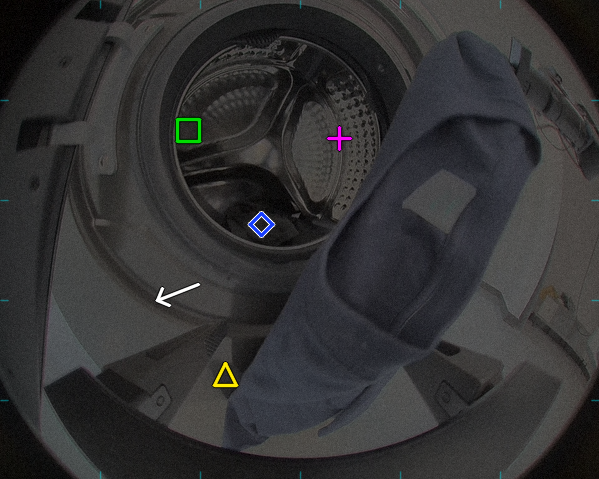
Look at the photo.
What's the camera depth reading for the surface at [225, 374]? 183 mm
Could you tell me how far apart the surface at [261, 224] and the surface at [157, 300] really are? 183 mm
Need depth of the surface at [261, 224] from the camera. 263 mm
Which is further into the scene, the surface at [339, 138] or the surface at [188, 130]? the surface at [339, 138]
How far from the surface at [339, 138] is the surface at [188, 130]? 396 mm
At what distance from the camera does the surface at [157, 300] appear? 109 mm
